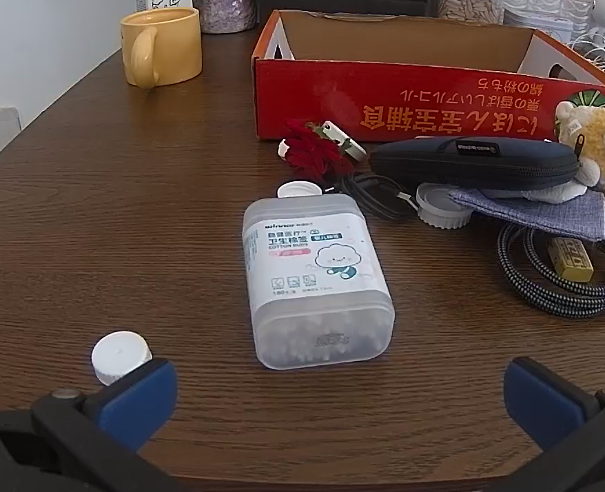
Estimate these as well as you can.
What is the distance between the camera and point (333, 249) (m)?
Approx. 0.243 meters.
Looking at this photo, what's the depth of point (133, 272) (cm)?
Approx. 29.7 centimeters.
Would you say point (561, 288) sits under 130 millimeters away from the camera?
Nope.
